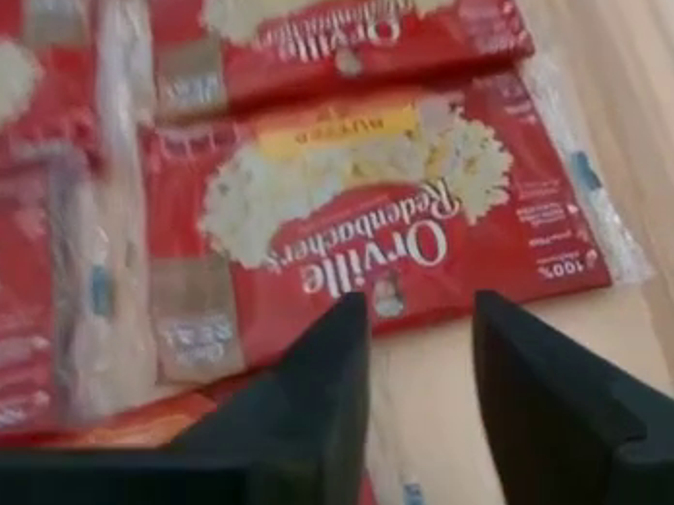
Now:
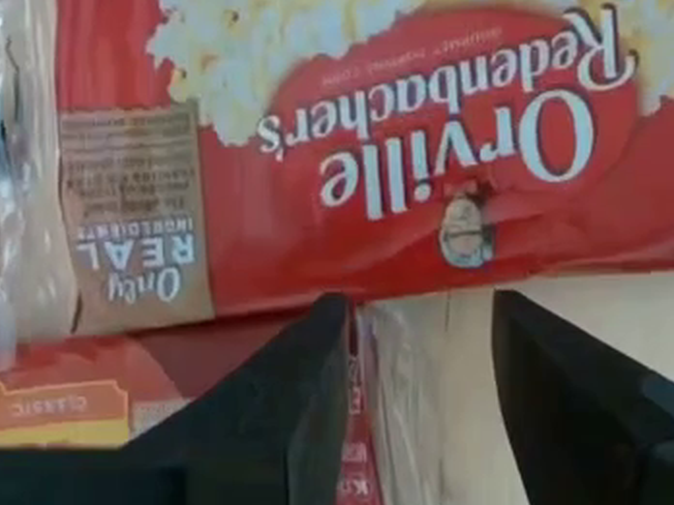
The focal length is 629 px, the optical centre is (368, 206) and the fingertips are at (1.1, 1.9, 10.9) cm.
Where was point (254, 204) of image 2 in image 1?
[266, 298]
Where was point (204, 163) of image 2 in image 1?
[235, 280]
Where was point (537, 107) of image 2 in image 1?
[414, 229]
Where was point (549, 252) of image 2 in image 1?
[434, 302]
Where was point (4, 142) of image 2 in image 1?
[106, 296]
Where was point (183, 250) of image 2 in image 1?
[223, 331]
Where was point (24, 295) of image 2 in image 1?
[120, 380]
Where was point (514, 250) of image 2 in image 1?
[415, 303]
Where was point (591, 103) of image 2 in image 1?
[441, 224]
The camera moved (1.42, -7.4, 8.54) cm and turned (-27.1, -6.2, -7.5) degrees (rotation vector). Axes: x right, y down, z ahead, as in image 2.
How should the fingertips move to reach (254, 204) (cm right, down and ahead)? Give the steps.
Same point in image 1: (266, 298)
Lens distortion: small
Corrected for the turn = (266, 298) rotated by (27.1, 6.2, 7.5) degrees = (342, -17)
Shift in y = -17 − 204 = -221 px
Pixels from centre = -17 − 206 = -223 px
Depth = (focal length × move down − pixels from centre × move ahead) / shift = (629 × (-7.4) − (-223) × 8.54) / (-221) = (-4654.6 − (-1904.42)) / (-221) = -2750.18 / (-221) = 12.4 cm
Right of the camera = (x − centre x) × depth / focal length = (254 − 368) × 12.4 / 629 = -2.2 cm
Down from the camera = (y − centre y) × depth / focal length = (204 − 206) × 12.4 / 629 = 0.0 cm
Offset = (right, down, depth) − fingertips = (-2.2, 0.0, 12.4) − (1.1, 1.9, 10.9) = (-3.3, -1.9, 1.5) cm
Would closing now pinch that exact spot? no
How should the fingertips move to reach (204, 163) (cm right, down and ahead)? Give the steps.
Same point in image 1: (235, 280)
Lens distortion: small
Corrected for the turn = (235, 280) rotated by (27.1, 6.2, 7.5) degrees = (311, -41)
Shift in y = -41 − 163 = -204 px
Pixels from centre = -41 − 206 = -247 px
Depth = (focal length × move down − pixels from centre × move ahead) / shift = (629 × (-7.4) − (-247) × 8.54) / (-204) = (-4654.6 − (-2109.38)) / (-204) = -2545.22 / (-204) = 12.5 cm
Right of the camera = (x − centre x) × depth / focal length = (204 − 368) × 12.5 / 629 = -3.3 cm
Down from the camera = (y − centre y) × depth / focal length = (163 − 206) × 12.5 / 629 = -0.9 cm
Offset = (right, down, depth) − fingertips = (-3.3, -0.9, 12.5) − (1.1, 1.9, 10.9) = (-4.4, -2.8, 1.6) cm
Would closing now pinch that exact spot? no
